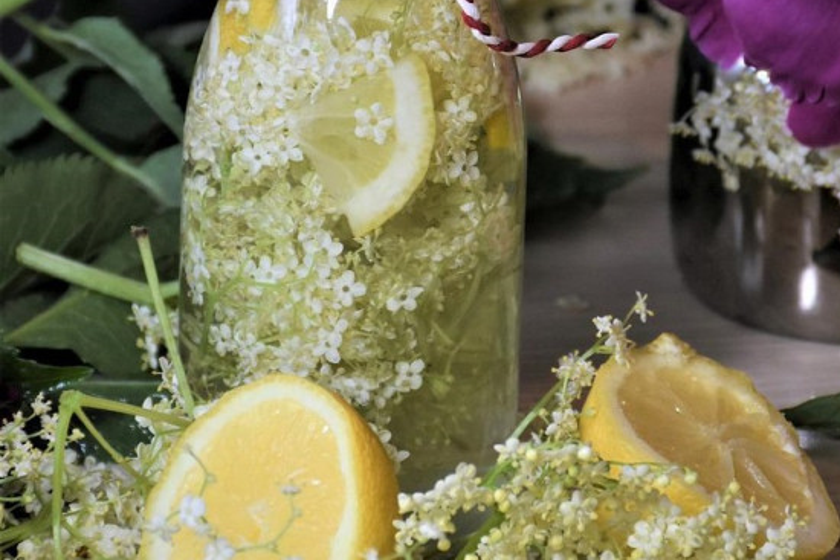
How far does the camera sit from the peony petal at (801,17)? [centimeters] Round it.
~63cm
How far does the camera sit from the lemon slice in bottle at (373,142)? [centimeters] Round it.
~57cm
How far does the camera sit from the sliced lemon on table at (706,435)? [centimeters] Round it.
~59cm
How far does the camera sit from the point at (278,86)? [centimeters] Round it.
~57cm
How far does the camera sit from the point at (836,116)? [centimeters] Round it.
~65cm
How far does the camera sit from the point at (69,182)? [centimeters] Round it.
~70cm
